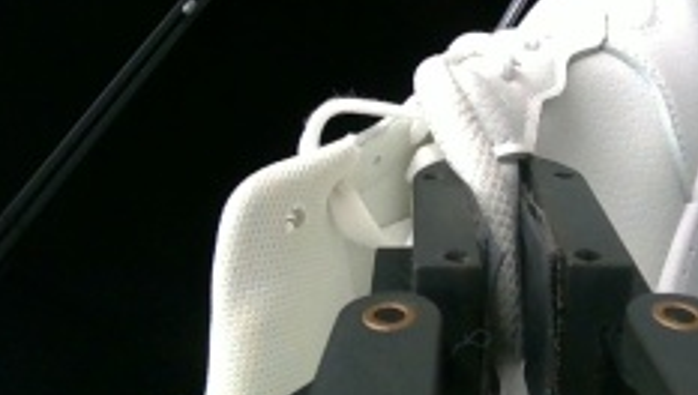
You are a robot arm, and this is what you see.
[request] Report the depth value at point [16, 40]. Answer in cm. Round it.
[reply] 105 centimetres.
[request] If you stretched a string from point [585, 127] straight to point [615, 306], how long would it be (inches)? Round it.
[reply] 3 inches.
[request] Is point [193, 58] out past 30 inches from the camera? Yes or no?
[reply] Yes.
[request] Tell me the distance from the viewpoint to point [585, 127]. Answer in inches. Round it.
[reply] 6 inches.
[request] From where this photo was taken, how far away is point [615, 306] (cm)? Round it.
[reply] 7 centimetres.
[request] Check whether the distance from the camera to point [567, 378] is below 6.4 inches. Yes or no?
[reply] Yes.
